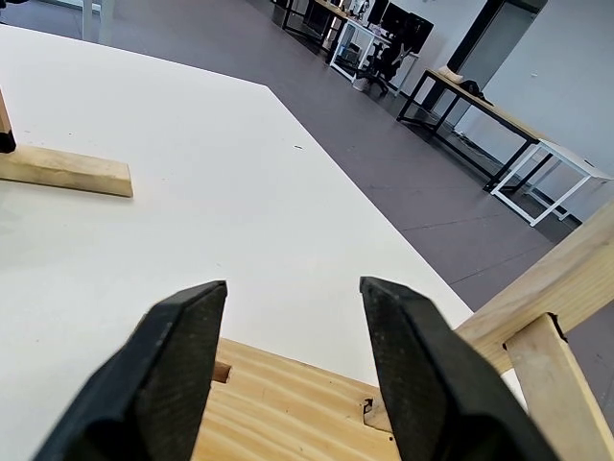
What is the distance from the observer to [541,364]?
0.12 m

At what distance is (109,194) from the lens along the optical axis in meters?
0.27

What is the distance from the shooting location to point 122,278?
221 mm

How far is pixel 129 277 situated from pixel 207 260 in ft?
0.20

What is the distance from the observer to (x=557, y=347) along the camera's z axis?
0.374 ft

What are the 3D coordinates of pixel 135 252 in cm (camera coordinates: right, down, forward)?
(-13.6, -0.4, 24.0)

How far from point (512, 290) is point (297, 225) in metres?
0.24

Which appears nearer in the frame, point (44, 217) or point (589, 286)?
point (589, 286)

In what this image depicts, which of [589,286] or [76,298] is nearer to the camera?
[589,286]

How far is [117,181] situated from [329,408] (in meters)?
0.26

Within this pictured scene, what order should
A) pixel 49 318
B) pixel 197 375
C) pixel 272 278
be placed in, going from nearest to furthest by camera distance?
1. pixel 197 375
2. pixel 49 318
3. pixel 272 278

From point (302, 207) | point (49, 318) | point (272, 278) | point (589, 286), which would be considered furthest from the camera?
point (302, 207)

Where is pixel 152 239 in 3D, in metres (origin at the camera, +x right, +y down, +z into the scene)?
(-0.130, -0.015, 0.254)

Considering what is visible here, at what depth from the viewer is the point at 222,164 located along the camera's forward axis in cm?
37.3

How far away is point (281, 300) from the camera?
259mm

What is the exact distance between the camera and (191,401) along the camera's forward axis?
73 mm

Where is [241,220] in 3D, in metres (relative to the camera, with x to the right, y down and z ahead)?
(-0.065, -0.039, 0.313)

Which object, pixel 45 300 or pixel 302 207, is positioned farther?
pixel 302 207

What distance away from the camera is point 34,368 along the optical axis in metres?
0.17

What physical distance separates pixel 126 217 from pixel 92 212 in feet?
0.08

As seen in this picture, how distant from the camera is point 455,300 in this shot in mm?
355

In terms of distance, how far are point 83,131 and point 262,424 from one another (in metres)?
0.35

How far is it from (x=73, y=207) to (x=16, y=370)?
0.456 feet
